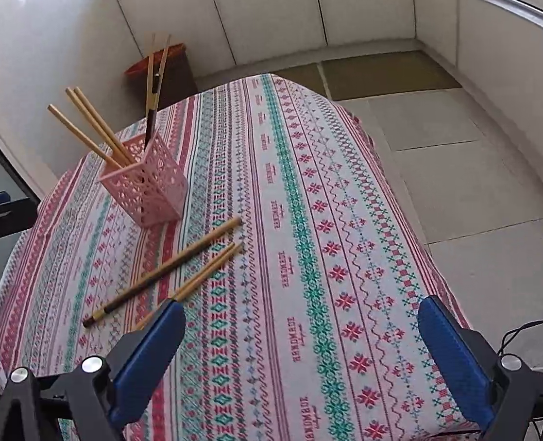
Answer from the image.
The spot at (394, 254) is how far from the spot at (266, 76) (cm)?
Answer:
About 47.1 cm.
Is the spot at (306, 10) more distant from the camera than 200 cm? Write 1 for yes and 0 for no.
Answer:
0
The spot at (266, 76) or the spot at (333, 337): which one is farther away from the camera?
Answer:
The spot at (266, 76).
